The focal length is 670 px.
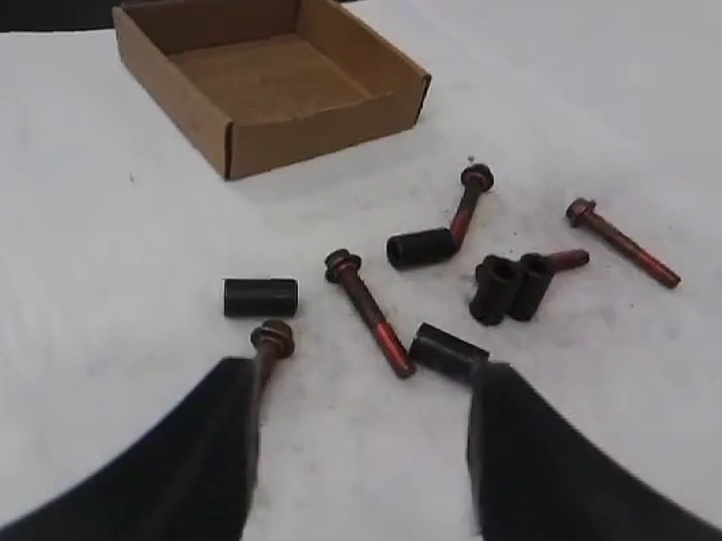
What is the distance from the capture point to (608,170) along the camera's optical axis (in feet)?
1.51

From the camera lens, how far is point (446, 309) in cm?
34.0

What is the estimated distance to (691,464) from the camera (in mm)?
297

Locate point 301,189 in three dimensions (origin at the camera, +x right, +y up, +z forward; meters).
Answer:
(-0.035, 0.047, 0.390)

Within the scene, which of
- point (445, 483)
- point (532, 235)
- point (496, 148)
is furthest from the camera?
point (496, 148)

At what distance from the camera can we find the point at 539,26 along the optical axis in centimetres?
63.0

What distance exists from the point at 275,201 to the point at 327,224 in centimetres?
3.3

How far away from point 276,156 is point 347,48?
0.15 meters

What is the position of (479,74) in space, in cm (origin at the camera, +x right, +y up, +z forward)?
(9.6, 16.0, 53.8)

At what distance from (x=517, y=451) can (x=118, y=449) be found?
0.665ft

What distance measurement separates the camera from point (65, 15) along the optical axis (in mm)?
491

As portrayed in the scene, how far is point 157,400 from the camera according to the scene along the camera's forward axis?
0.28m

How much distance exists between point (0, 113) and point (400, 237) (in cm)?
24.8

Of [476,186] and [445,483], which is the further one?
[476,186]

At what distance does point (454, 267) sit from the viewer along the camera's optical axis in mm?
364

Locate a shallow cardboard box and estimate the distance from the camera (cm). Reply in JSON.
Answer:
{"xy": [318, 129], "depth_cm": 40.3}

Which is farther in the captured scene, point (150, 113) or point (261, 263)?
point (150, 113)

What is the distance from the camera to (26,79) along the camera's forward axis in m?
0.42
